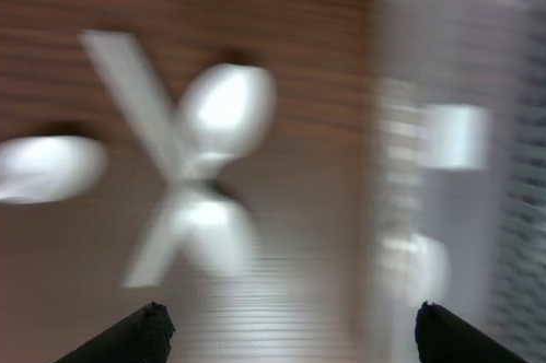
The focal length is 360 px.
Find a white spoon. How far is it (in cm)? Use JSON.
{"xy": [37, 170], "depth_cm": 21.5}
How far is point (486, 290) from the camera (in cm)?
30.3
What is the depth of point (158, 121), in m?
0.225
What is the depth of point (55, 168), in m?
0.215
